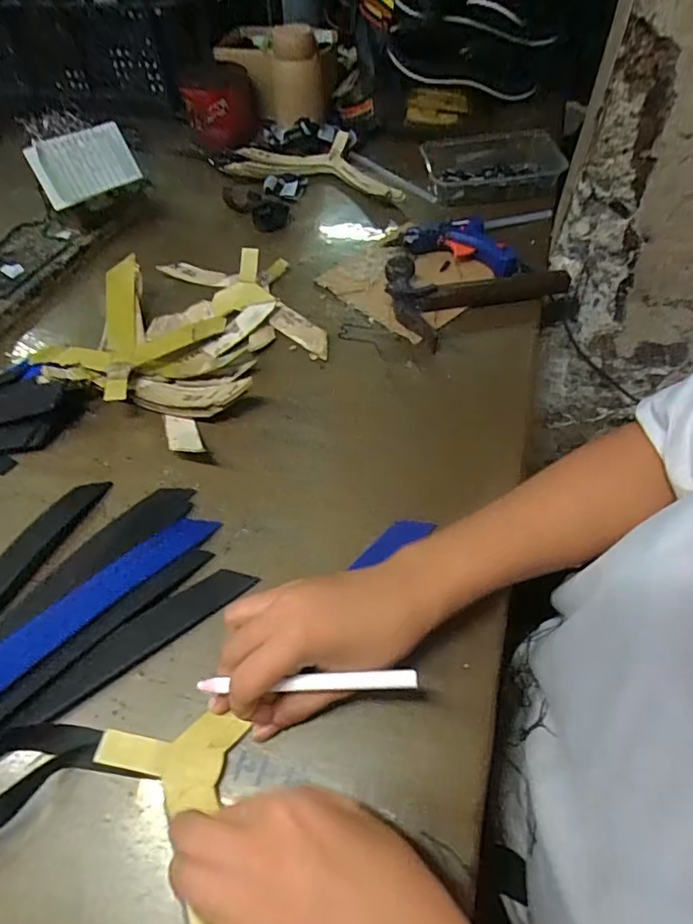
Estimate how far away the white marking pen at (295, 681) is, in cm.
29.2
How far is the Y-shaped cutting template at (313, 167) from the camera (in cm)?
71.9
